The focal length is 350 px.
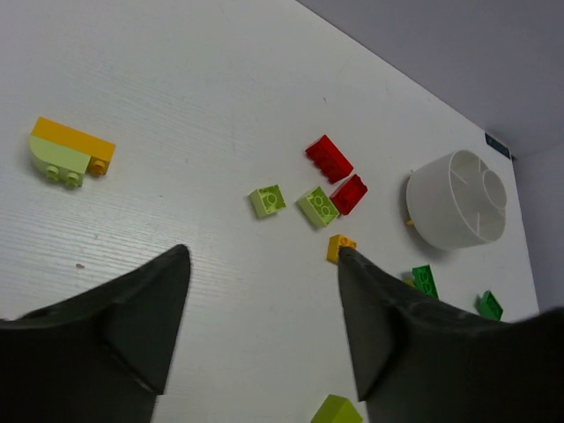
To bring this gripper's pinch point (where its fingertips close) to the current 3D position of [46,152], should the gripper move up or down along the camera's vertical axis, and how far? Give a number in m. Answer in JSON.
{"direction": "up", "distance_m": 0.069}

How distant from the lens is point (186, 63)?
423 mm

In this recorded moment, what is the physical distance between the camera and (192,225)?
0.371 metres

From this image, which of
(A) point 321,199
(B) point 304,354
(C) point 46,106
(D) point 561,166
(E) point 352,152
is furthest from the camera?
(D) point 561,166

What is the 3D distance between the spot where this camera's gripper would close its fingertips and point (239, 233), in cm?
25.1

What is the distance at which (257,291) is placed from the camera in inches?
15.35

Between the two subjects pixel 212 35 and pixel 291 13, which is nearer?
pixel 212 35

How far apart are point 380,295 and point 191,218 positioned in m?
0.306

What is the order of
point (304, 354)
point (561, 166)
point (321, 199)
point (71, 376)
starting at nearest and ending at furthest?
point (71, 376) < point (304, 354) < point (321, 199) < point (561, 166)

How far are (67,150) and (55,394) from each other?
28.7 cm

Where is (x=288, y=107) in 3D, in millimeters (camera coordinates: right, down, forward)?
(19, -154, 493)

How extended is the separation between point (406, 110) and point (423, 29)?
0.453ft

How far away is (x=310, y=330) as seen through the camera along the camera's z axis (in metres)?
0.412

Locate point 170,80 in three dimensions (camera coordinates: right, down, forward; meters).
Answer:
(-0.123, -0.158, 0.404)

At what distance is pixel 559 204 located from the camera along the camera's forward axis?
0.793 m

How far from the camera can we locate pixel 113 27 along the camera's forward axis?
1.260ft

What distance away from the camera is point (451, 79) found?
694mm

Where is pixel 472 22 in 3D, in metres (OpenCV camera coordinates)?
(0.333, -0.325, 0.577)

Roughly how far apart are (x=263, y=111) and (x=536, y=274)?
747mm

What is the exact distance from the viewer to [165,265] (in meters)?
0.116

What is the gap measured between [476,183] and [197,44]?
43.0 centimetres

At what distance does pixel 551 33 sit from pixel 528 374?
766 millimetres

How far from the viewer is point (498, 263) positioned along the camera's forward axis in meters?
0.682

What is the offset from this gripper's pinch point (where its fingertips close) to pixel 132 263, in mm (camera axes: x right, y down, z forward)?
(-131, 30, 179)

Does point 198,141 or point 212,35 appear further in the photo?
point 212,35

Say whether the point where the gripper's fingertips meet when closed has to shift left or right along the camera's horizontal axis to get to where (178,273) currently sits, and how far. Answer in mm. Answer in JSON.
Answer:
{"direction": "left", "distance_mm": 31}

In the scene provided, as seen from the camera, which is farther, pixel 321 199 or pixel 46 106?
pixel 321 199
